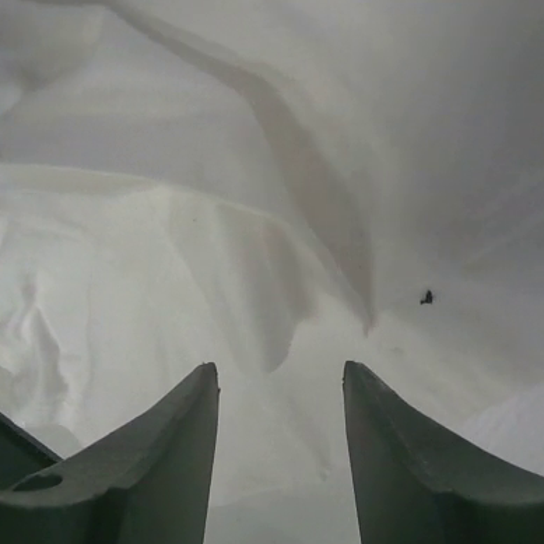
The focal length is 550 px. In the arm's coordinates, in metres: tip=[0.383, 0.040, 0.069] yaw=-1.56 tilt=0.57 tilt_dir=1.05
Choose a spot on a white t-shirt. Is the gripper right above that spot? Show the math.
White t-shirt: pixel (255, 109)
Spot straight below the gripper: (352, 290)
Gap right in the image ~ -0.035 m
Gap up in the image ~ 0.056 m
Image right, in the arm's axes = (cos(yaw), sin(yaw)) = (cos(-1.56), sin(-1.56)) = (0.011, -1.000)
Image up, in the arm's axes = (-sin(yaw), cos(yaw)) = (1.000, 0.011)
Move = gap right * image right + gap up * image up = -0.035 * (0.011, -1.000) + 0.056 * (1.000, 0.011) = (0.056, 0.036) m
Target = tip + move = (0.383, 0.040) + (0.056, 0.036) = (0.439, 0.076) m
Distance to move = sqrt(0.056**2 + 0.036**2) = 0.067 m
Lined up (within 0.02 m)? 0.067 >= 0.02, so no
